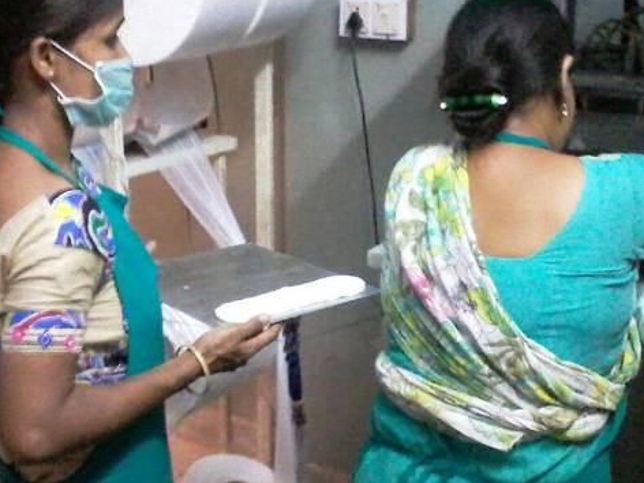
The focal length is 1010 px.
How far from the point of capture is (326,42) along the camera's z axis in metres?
2.21

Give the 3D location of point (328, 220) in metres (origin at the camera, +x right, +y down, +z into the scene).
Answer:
(0.01, -0.05, 2.33)

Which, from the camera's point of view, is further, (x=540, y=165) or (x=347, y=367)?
(x=347, y=367)

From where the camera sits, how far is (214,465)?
7.16 feet

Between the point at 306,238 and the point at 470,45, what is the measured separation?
1191 mm

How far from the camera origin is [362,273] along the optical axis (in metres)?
2.32

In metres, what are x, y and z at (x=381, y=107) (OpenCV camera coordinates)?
(0.13, -0.29, 2.18)

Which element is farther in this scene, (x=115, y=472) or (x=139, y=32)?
(x=139, y=32)

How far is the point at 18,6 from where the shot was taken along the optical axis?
1.03 metres

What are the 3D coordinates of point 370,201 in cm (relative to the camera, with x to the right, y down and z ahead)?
(11, -9, 225)

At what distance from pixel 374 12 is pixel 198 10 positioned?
22.0 inches

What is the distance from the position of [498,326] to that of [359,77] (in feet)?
3.53

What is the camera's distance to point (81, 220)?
1028 mm

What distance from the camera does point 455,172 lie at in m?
1.26

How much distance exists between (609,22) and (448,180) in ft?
1.98

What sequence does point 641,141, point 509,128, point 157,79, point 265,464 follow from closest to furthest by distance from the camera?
1. point 509,128
2. point 641,141
3. point 157,79
4. point 265,464

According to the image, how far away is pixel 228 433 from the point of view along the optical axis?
2551 mm

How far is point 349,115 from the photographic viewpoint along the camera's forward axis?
223 centimetres

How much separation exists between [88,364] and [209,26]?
80 cm

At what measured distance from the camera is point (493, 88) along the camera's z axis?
47.8 inches

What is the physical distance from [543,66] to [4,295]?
680 millimetres

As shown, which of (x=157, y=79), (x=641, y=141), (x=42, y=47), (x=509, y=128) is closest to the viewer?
(x=42, y=47)

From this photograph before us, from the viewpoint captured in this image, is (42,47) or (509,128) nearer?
(42,47)
